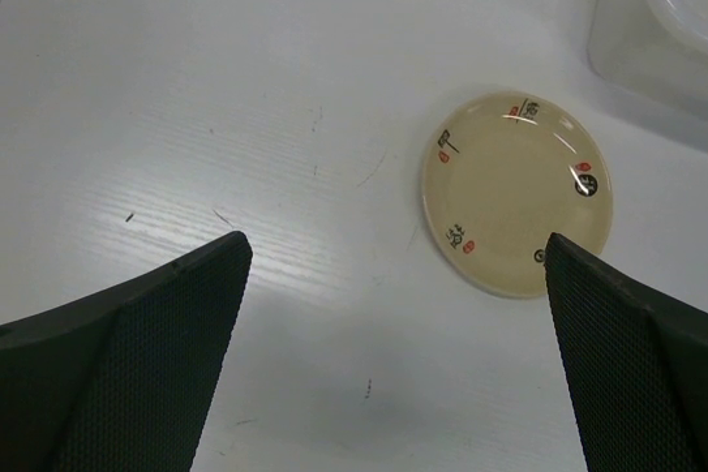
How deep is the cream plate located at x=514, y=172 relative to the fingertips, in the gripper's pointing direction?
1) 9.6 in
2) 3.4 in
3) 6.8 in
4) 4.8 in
3

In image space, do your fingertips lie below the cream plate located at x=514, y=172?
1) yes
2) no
1

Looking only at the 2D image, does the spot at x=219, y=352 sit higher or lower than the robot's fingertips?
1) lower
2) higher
1

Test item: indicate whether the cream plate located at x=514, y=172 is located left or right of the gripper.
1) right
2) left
1

